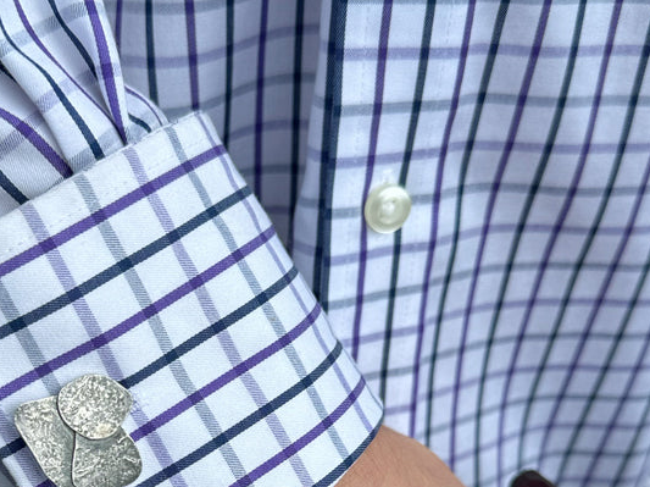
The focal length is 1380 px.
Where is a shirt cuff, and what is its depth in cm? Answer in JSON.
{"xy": [145, 328], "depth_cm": 26.7}
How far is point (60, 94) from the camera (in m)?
0.261
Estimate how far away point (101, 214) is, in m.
0.263
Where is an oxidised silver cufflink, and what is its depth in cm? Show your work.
Pixel: (82, 435)
Endpoints: (44, 398), (131, 481)
Apparent span = √((131 - 44)² + (481 - 398)²) = 120 px
True span ≈ 2.3 cm
Distance from the camera = focal length × true span / apparent span = 1380 × 2.3 / 120 = 26.4 cm
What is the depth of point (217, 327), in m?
0.270
